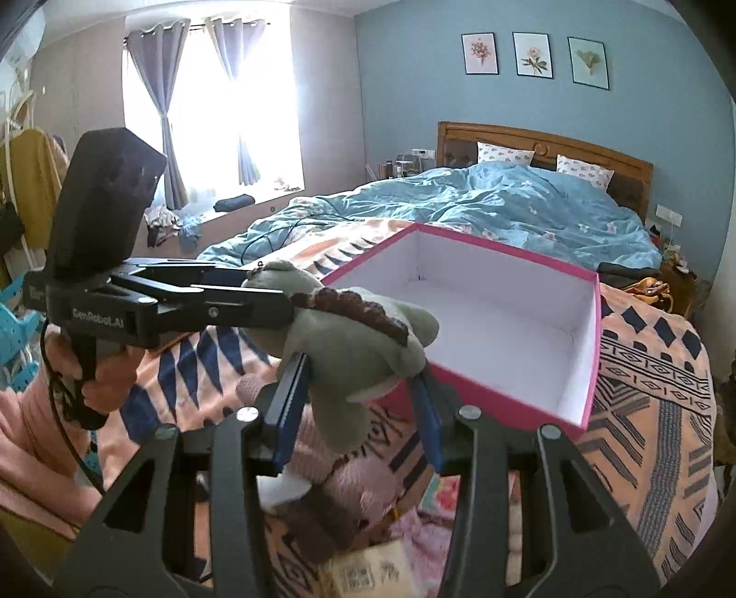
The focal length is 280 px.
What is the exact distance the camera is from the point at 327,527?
0.468 feet

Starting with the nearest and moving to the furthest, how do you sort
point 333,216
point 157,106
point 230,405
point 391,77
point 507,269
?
1. point 230,405
2. point 507,269
3. point 333,216
4. point 157,106
5. point 391,77

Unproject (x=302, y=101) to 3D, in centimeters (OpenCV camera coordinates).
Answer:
(-49.1, -168.8, 211.9)

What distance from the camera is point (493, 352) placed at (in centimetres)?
32.0

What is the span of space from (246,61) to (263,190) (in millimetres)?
1274

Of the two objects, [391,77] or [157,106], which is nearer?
[157,106]

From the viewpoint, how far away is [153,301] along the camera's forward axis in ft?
0.288

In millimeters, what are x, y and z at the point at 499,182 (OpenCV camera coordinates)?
(842, -629, 1434)

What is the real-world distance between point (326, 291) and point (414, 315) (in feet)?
0.147

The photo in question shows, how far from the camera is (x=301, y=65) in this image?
1.936 m

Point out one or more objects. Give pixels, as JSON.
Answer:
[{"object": "barcoded packet", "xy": [368, 571]}]

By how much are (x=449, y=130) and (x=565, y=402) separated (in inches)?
92.13

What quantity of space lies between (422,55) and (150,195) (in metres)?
2.683

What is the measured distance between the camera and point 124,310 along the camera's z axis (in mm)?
82

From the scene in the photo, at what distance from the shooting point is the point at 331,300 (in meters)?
0.123

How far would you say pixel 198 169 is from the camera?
199.2 cm

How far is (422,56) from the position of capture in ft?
5.956
